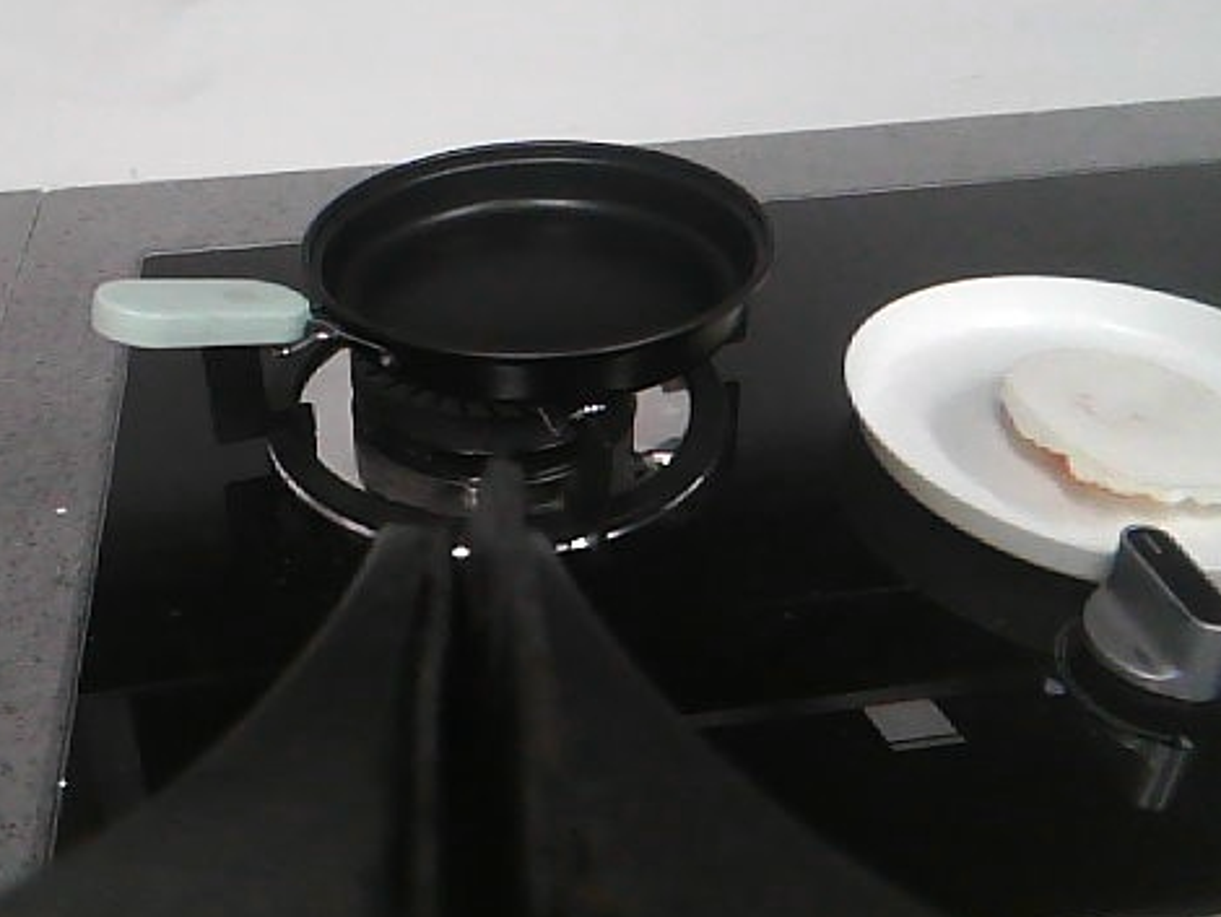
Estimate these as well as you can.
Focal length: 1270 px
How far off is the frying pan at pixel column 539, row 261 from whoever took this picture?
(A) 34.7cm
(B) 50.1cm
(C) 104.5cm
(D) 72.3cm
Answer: B
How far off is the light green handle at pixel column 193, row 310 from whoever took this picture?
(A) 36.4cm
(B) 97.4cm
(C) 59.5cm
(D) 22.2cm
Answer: A
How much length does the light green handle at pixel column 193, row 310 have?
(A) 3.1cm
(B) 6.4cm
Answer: B
